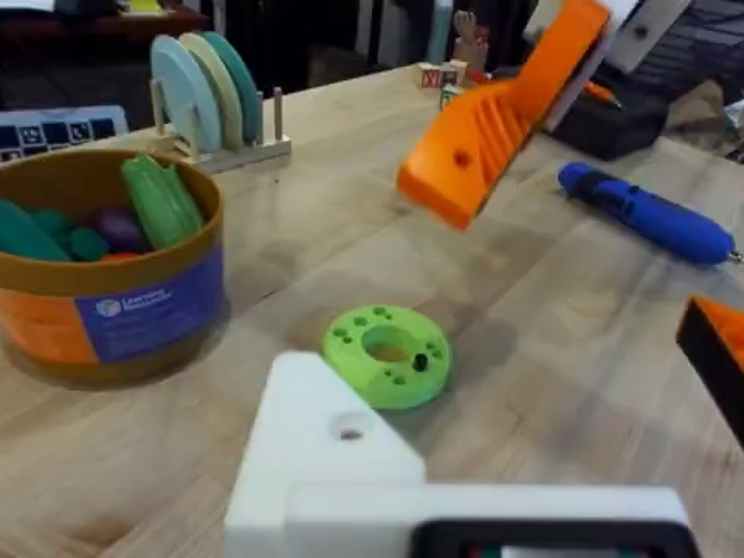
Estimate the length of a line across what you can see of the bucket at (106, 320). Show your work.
Physical size ~ 15.6 cm
Edges: (85, 150), (89, 384)
Size in pixels = sqrt((89 - 85)**2 + (384 - 150)**2) = 234 px
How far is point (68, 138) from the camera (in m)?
1.375
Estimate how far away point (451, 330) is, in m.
0.440
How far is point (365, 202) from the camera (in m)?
0.584
